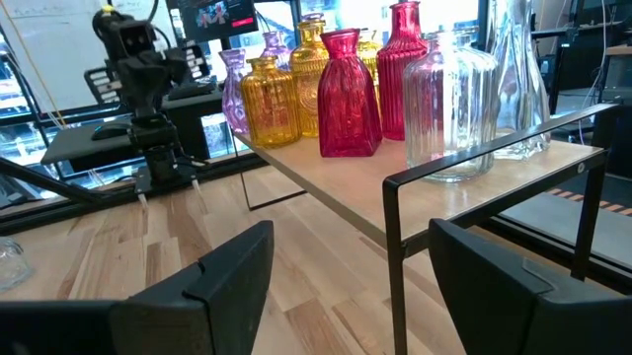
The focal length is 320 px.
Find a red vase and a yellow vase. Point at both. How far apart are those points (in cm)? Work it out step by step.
Red vase: at (350, 132), depth ≈ 29.4 cm
Yellow vase: at (269, 92), depth ≈ 34.4 cm
Gap across the image ≈ 9.7 cm
Depth gap = 34.4 − 29.4 = 5.0 cm
Total distance = √(gap across the image² + depth gap²) = √(9.7² + 5.0²) = 10.9 cm
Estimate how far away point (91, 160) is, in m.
0.928
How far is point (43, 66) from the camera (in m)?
2.529
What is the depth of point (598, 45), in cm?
269.9
